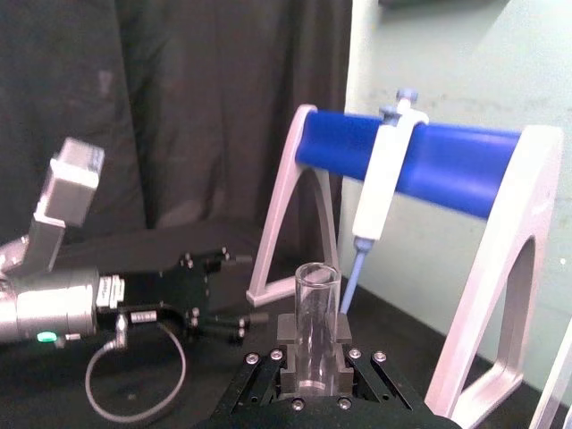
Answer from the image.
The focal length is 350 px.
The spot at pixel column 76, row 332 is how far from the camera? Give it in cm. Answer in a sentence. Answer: Measured from the camera, the spot at pixel column 76, row 332 is 28.8 cm away.
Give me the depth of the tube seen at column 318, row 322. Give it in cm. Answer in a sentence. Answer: From the lens, the tube seen at column 318, row 322 is about 14.3 cm away.
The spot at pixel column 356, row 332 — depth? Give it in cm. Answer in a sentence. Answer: The camera is separated from the spot at pixel column 356, row 332 by 48.0 cm.
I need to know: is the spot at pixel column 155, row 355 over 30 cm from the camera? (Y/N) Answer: Y
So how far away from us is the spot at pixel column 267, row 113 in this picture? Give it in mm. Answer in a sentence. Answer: The camera sees the spot at pixel column 267, row 113 at a depth of 790 mm.
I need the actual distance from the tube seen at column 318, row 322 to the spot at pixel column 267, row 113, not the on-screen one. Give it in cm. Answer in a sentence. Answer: The distance from the tube seen at column 318, row 322 to the spot at pixel column 267, row 113 is 70.4 cm.
